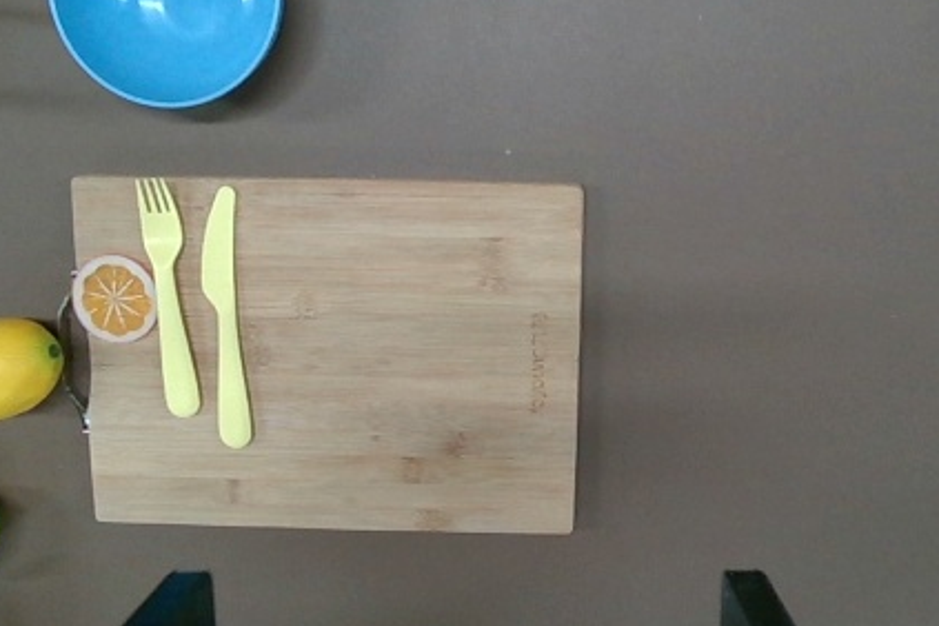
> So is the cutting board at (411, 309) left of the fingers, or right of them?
Left
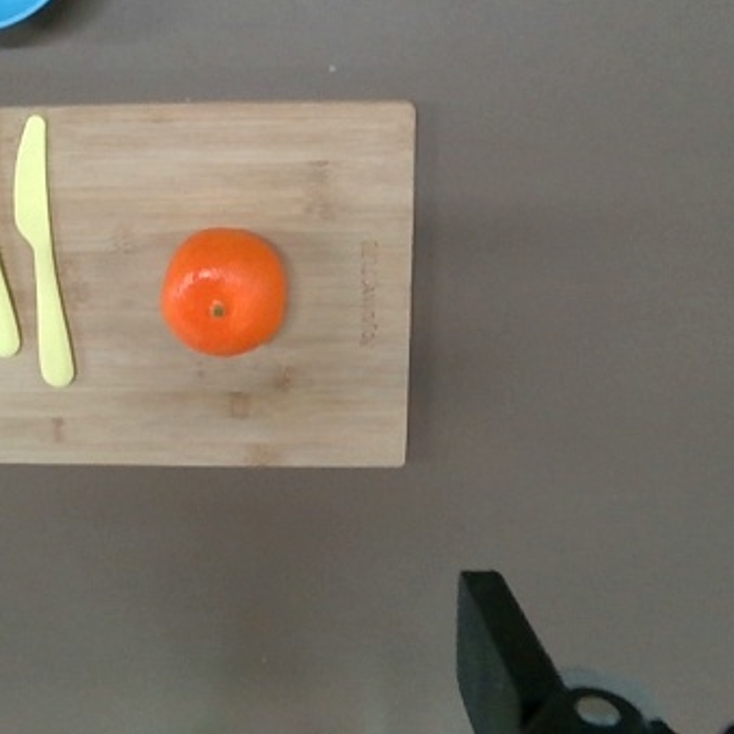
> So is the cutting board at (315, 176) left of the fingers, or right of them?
Right
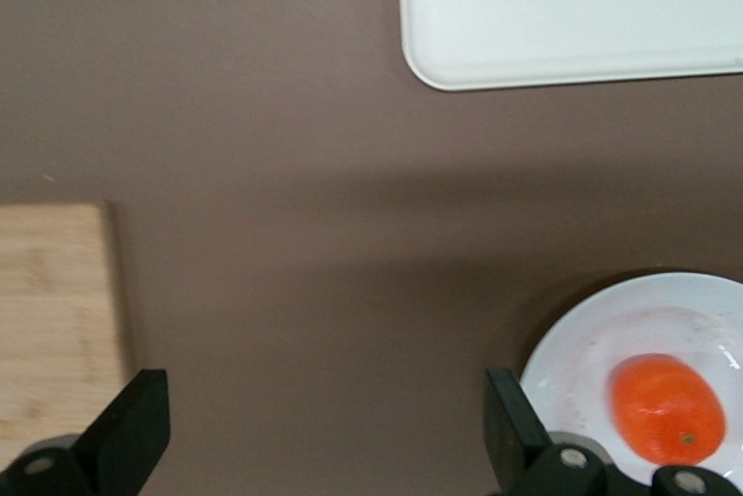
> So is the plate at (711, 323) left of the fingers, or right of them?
Right
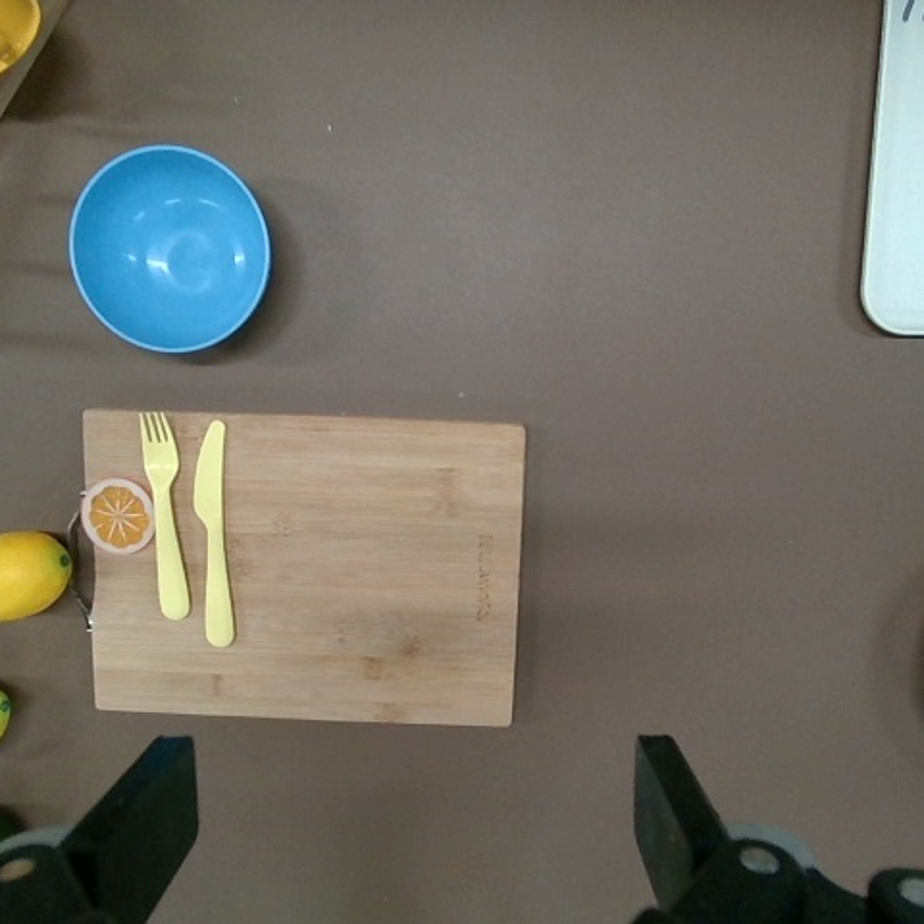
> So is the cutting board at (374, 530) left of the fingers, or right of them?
Left
